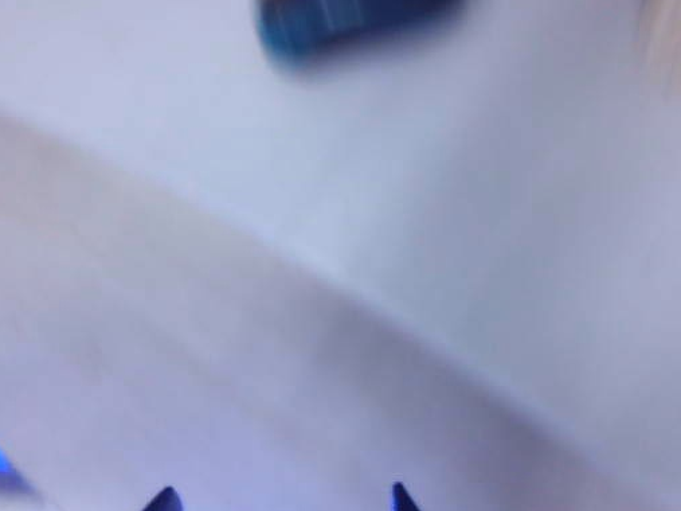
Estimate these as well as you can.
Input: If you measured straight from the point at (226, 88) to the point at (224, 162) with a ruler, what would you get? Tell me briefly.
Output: It comes to 41 mm.
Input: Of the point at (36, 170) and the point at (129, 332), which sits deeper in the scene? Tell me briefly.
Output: The point at (36, 170) is the more distant one.
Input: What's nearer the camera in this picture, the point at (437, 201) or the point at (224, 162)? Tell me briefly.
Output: the point at (437, 201)
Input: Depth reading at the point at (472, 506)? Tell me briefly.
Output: It's 243 mm away.
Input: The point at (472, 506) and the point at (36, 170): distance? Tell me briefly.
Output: approx 329 mm
